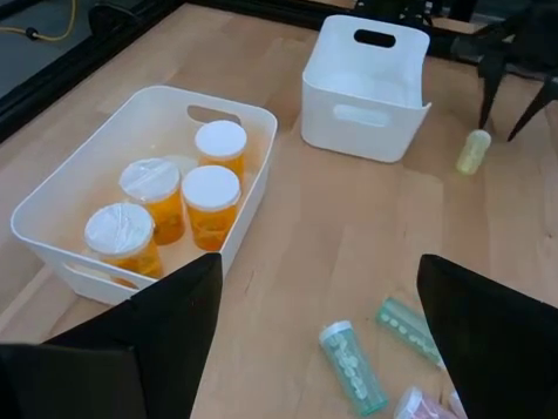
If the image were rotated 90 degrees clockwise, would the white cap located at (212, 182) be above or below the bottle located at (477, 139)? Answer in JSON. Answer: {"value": "above"}
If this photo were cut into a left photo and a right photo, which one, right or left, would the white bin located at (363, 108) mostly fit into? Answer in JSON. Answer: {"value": "right"}
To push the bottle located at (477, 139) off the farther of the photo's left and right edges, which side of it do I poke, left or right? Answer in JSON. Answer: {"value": "right"}
